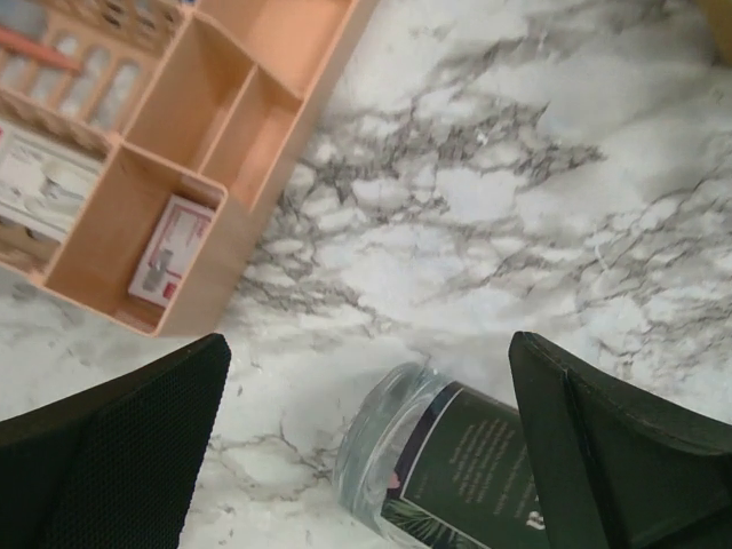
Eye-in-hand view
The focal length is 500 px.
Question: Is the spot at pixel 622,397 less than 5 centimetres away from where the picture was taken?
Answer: Nope.

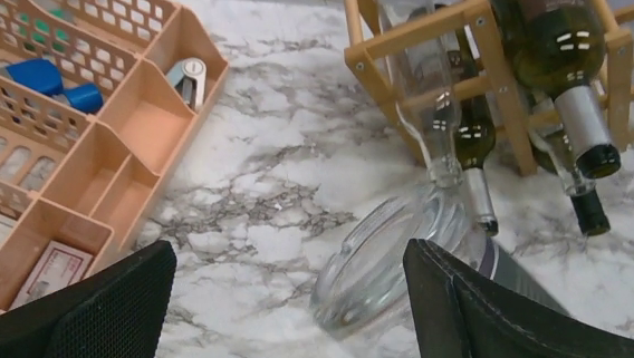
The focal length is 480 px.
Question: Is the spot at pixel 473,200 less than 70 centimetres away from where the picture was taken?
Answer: Yep.

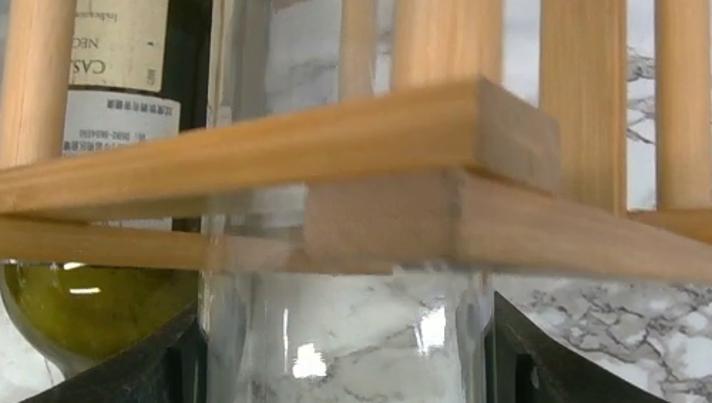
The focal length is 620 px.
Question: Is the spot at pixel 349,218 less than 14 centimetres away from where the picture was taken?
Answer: Yep.

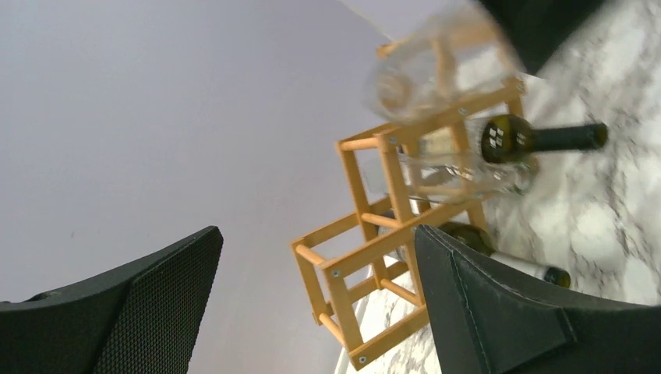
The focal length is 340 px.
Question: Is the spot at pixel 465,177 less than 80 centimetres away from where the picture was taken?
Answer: Yep.

